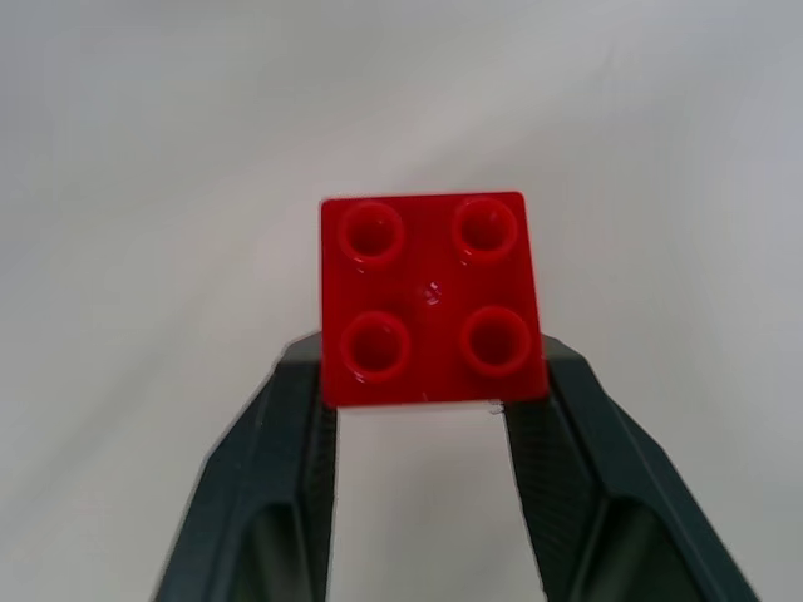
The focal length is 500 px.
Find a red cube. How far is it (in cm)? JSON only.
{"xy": [430, 310], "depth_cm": 7.1}
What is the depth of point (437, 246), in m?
0.07
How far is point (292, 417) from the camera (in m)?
0.07
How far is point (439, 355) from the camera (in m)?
0.07
